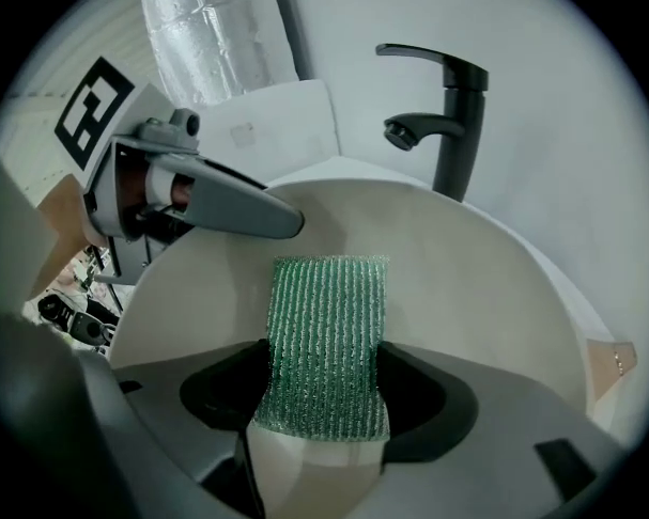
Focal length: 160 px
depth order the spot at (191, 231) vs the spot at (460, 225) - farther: The spot at (460, 225)
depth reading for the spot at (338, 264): 10.1cm
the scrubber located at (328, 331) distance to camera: 8.7cm
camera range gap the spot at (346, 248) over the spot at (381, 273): 6.3cm
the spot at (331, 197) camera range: 14.0cm
